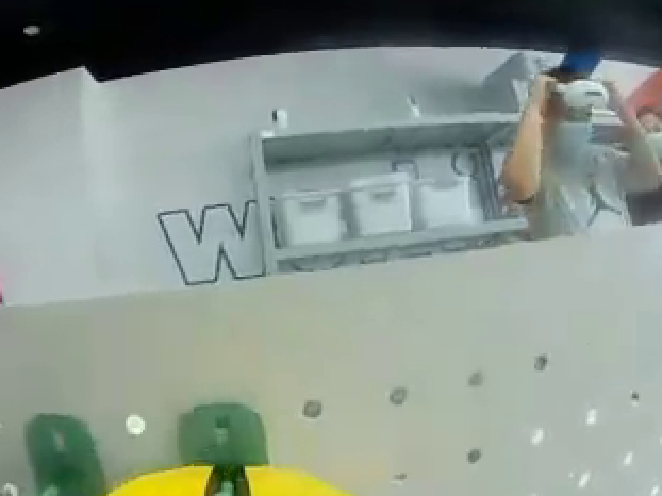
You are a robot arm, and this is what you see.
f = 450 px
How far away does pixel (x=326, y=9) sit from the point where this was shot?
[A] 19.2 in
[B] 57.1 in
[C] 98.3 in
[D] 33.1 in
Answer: [C] 98.3 in
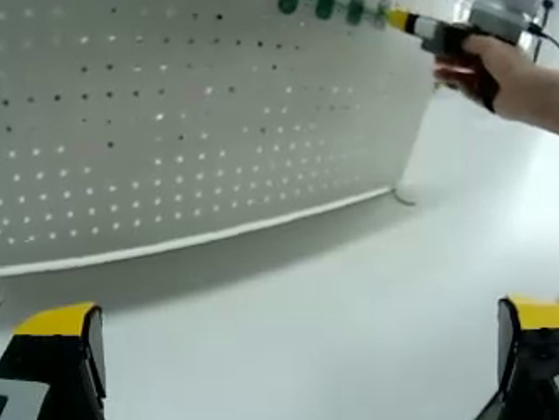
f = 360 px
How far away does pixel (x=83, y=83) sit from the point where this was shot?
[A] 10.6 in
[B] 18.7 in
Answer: [A] 10.6 in
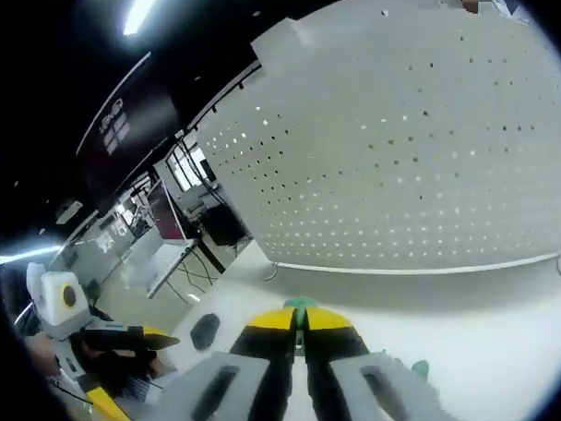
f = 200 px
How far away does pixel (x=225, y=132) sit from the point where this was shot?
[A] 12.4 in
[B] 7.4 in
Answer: [A] 12.4 in
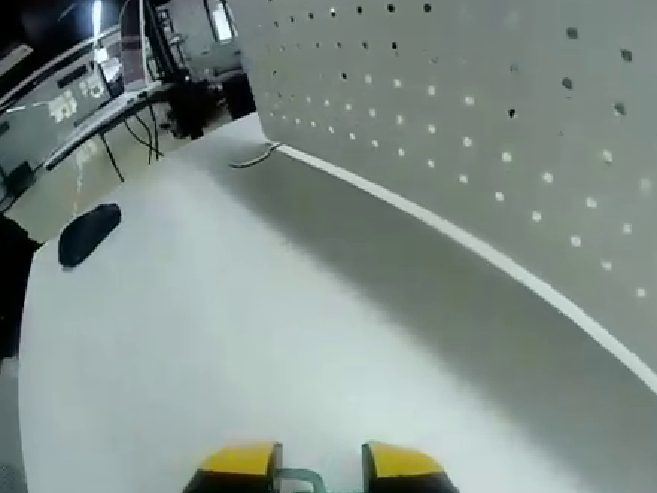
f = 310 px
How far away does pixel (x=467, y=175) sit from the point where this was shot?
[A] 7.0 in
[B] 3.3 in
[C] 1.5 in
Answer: [A] 7.0 in
